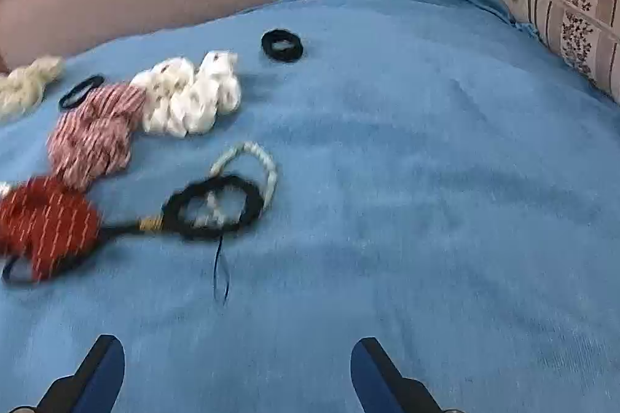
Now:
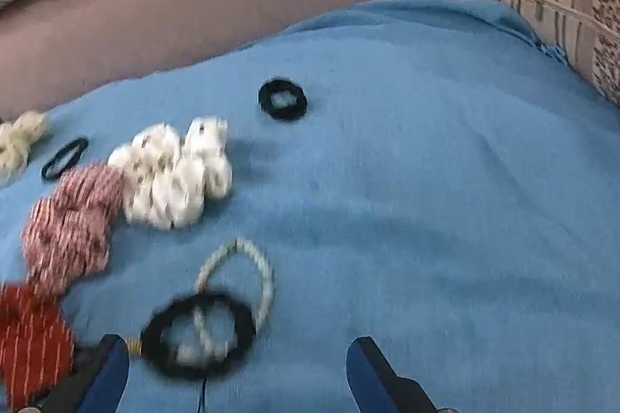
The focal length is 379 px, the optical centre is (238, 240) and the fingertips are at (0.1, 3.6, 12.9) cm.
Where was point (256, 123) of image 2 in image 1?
[258, 64]
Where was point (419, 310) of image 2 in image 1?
[402, 192]
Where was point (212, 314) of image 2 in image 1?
[224, 195]
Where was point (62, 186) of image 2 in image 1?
[88, 101]
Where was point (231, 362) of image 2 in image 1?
[243, 226]
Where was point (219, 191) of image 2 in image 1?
[229, 105]
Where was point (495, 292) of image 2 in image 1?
[467, 183]
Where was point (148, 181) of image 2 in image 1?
[166, 99]
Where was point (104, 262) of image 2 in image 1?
[125, 161]
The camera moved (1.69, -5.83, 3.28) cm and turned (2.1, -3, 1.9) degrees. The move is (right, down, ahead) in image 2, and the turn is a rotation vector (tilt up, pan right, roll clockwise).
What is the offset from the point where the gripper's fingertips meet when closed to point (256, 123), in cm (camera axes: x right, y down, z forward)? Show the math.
In image 1: (258, 64)
Lens distortion: too large to triangulate
Estimated depth ≈ 29.7 cm
Right of the camera ≈ 1.5 cm
Down from the camera ≈ -9.5 cm
Offset = (right, down, depth) - fingertips = (1.5, -9.5, 29.7) - (0.1, 3.6, 12.9) = (1.4, -13.1, 16.8) cm
Between the fingers? no
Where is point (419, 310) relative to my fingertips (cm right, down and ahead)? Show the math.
In image 1: (402, 192)
Lens distortion: too large to triangulate
Estimated depth ≈ 16.7 cm
Right of the camera ≈ 8.8 cm
Down from the camera ≈ 3.4 cm
Offset = (right, down, depth) - fingertips = (8.8, 3.4, 16.7) - (0.1, 3.6, 12.9) = (8.7, -0.2, 3.8) cm
Between the fingers? no
